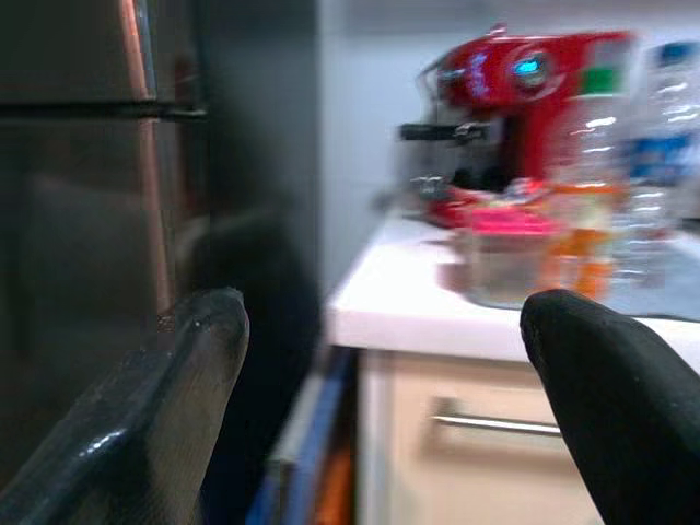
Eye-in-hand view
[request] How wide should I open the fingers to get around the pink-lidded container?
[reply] 6.0 cm
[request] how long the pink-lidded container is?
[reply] 8.6 cm
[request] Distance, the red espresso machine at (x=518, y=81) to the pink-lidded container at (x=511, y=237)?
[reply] 31.8 cm
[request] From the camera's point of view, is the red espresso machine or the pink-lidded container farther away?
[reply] The red espresso machine
